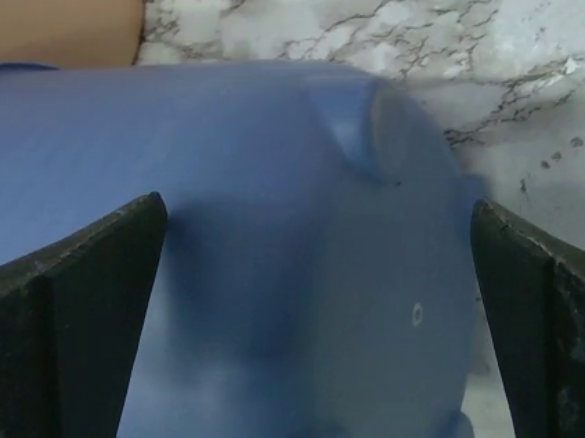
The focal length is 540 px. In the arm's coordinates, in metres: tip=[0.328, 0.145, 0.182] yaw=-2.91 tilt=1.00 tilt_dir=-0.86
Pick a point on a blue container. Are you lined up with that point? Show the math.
Blue container: at (309, 324)
Spot straight below the gripper: (314, 211)
Gap right in the picture ≈ 0.004 m
Gap up in the picture ≈ -0.029 m
Picture right, in the arm's axes = (cos(yaw), sin(yaw)) = (cos(-2.91), sin(-2.91)) = (-0.973, -0.230)
Picture up, in the arm's axes = (-sin(yaw), cos(yaw)) = (0.230, -0.973)
Move = gap right × picture right + gap up × picture up = 0.004 × (-0.973, -0.230) + (-0.029) × (0.230, -0.973) = (-0.011, 0.027) m
Goal = tip + move = (0.328, 0.145) + (-0.011, 0.027) = (0.317, 0.172) m
Length of the move = √((-0.011)² + 0.027²) = 0.029 m
Lined up (within 0.02 m)? 0.029 ≥ 0.02, so no
